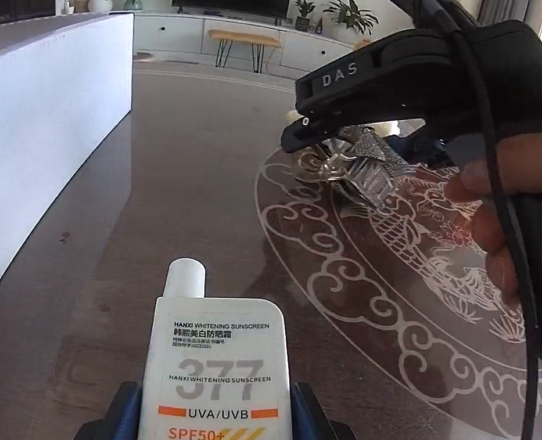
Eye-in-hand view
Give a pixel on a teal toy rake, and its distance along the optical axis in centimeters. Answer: I don't see the teal toy rake anywhere in the frame.
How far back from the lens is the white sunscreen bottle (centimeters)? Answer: 8.8 cm
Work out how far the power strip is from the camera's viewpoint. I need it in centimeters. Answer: This photo doesn't show any power strip.
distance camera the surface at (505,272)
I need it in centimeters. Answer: 11.3 cm
